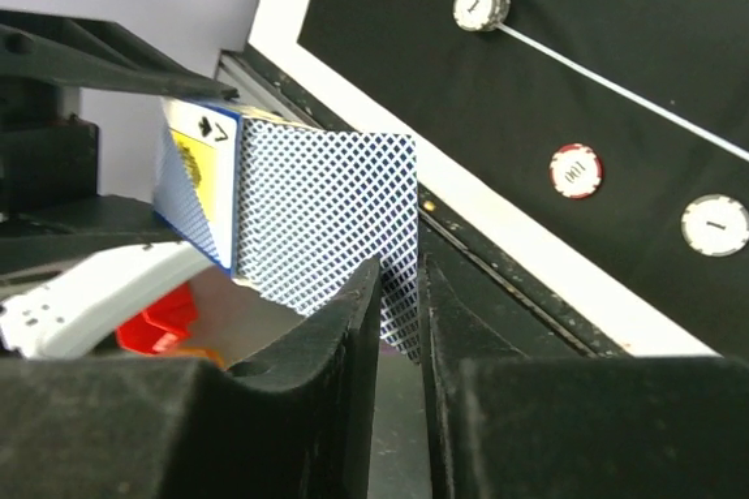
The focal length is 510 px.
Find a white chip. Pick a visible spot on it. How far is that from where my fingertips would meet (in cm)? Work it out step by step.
Where the fingertips would meet: pixel (399, 271), depth ≈ 14.9 cm
White chip: pixel (717, 226), depth ≈ 33.4 cm
Ahead = object depth − fingertip depth = 33.4 − 14.9 = 18.5 cm
Right of the fingertips ≈ 20.2 cm
Down from the fingertips ≈ -0.5 cm
Straight-line distance = √(ahead² + right² + down²) = √(18.5² + 20.2² + (-0.5)²) = 27.4 cm
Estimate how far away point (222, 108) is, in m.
0.20
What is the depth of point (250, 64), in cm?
66.7
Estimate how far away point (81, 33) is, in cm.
22.8
